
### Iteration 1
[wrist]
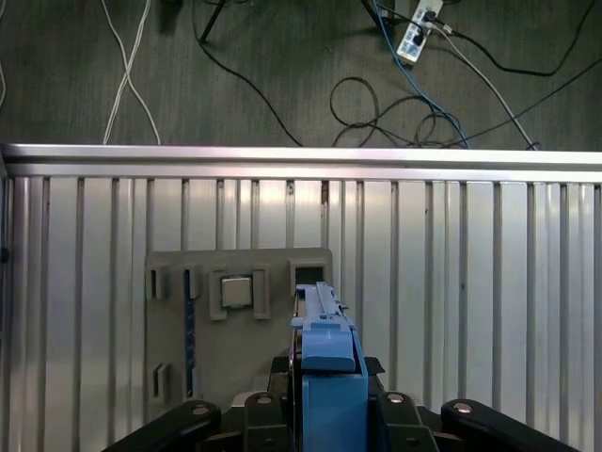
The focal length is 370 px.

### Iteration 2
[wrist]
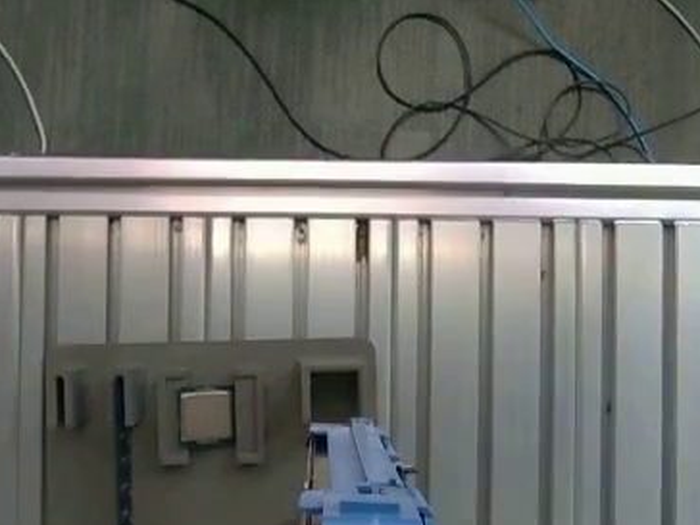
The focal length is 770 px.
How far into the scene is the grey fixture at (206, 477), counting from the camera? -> Around 468 mm
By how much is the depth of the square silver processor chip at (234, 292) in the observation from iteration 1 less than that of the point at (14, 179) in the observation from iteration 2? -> 80 mm
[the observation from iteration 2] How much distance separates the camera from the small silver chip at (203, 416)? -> Around 462 mm
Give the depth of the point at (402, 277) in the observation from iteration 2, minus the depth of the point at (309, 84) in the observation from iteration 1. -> -791 mm
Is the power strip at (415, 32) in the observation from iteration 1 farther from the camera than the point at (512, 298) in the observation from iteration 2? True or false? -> True
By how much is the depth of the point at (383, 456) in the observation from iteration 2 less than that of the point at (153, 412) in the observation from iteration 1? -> 228 mm
